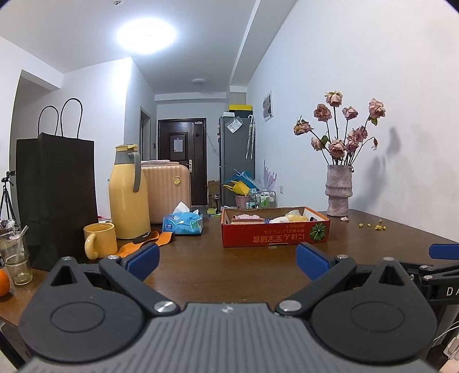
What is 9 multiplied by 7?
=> Sixty-three
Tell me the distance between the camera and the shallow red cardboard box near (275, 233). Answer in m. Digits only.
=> 0.581
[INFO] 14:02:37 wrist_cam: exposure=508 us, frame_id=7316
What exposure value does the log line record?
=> The log line records an exposure of 508 us.
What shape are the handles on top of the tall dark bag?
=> They are curved loops that arch upward.
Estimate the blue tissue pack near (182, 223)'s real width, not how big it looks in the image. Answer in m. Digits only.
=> 0.125
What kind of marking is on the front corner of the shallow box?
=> It has a green, leafy-looking marking.
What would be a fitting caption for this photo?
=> A robot gripper reaches over a brown surface set with a bag, a mug, a box and a vase of flowers.
